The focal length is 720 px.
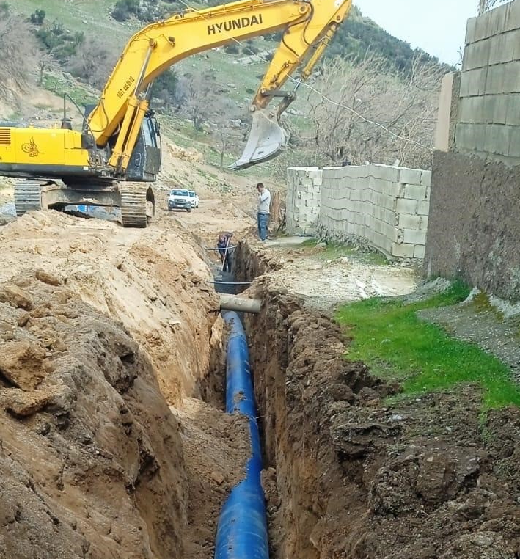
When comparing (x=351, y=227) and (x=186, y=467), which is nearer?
(x=186, y=467)

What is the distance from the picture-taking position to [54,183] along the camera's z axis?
16.6 metres

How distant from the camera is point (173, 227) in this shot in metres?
18.1

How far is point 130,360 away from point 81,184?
9809mm

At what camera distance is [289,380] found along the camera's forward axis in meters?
7.54

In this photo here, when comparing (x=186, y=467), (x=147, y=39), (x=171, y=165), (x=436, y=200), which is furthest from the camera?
(x=171, y=165)

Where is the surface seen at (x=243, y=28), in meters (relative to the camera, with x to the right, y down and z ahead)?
(-0.34, -5.10, 14.64)

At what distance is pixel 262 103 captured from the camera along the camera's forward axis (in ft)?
47.9

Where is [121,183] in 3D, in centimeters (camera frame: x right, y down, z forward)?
(-308, -214, 1597)

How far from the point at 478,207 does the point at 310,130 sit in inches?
1241

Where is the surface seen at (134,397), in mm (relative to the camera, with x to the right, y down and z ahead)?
(-1260, 1183, 7215)

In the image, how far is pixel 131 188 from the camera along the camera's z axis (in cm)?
1587

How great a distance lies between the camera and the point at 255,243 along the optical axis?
18.9 metres

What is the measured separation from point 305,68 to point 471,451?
472 inches

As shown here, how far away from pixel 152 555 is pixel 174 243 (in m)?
10.7

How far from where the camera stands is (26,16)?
5275 centimetres

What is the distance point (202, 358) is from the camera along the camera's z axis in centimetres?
1200

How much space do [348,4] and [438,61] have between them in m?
34.1

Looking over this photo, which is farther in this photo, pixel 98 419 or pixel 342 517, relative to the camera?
pixel 98 419

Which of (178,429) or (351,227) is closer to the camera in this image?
(178,429)

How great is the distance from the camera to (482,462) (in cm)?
400

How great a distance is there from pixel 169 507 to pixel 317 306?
3.85 m

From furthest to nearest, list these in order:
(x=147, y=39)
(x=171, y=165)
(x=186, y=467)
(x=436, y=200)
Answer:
1. (x=171, y=165)
2. (x=147, y=39)
3. (x=436, y=200)
4. (x=186, y=467)
